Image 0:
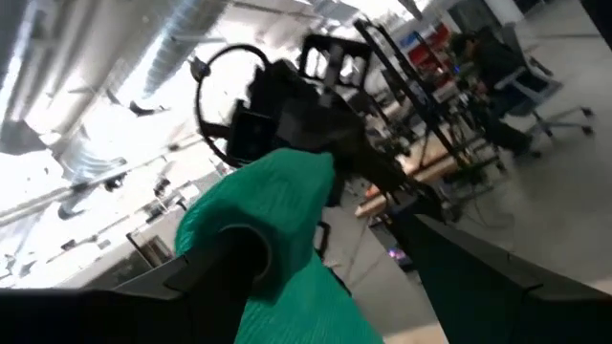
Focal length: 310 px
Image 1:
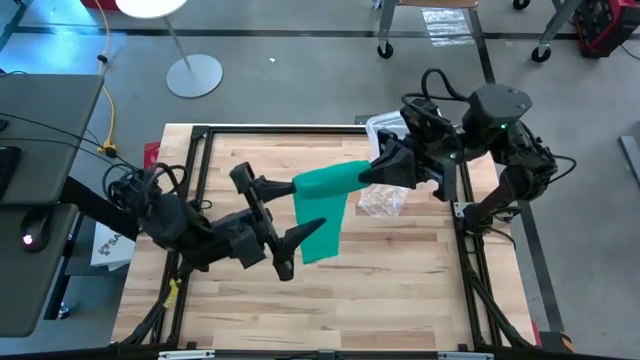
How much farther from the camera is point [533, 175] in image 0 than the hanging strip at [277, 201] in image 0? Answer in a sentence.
The depth gap between the hanging strip at [277, 201] in image 0 and the farther point [533, 175] in image 0 is 2.43 meters.
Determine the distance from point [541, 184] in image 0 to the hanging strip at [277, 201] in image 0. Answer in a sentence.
distance from point [541, 184] in image 0 to the hanging strip at [277, 201] in image 0 is roughly 2.90 meters
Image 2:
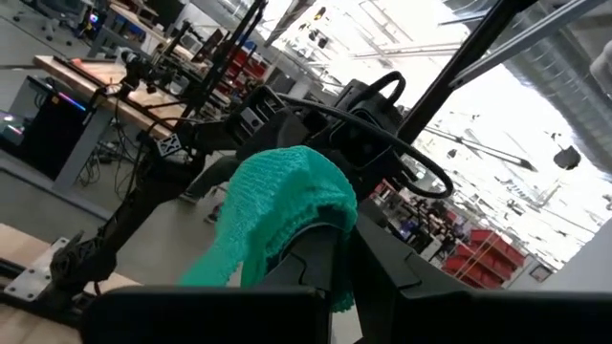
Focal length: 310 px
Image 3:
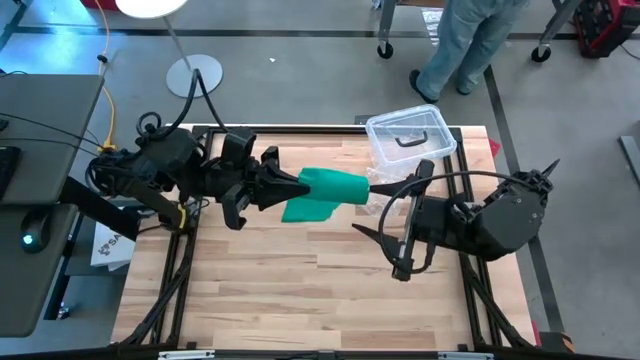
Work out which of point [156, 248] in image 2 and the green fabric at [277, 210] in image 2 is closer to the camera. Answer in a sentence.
Depth-wise, of point [156, 248] in image 2 and the green fabric at [277, 210] in image 2, the nearer is the green fabric at [277, 210] in image 2.
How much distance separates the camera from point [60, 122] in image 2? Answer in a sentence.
Point [60, 122] in image 2 appears at a camera distance of 1.88 meters.
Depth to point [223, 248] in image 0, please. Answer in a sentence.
Point [223, 248] in image 0 sits 0.08 meters from the camera.
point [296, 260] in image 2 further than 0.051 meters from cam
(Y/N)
Y.
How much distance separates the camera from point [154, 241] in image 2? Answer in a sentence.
Judging by eye, point [154, 241] in image 2 is 2.23 meters from the camera.
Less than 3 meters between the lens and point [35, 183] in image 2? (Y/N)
Y.
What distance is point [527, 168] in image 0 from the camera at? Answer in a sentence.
Measured from the camera, point [527, 168] in image 0 is 2.65 meters away.
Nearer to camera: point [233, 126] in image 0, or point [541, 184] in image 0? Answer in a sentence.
Checking point [233, 126] in image 0 against point [541, 184] in image 0, the one with less depth is point [233, 126] in image 0.
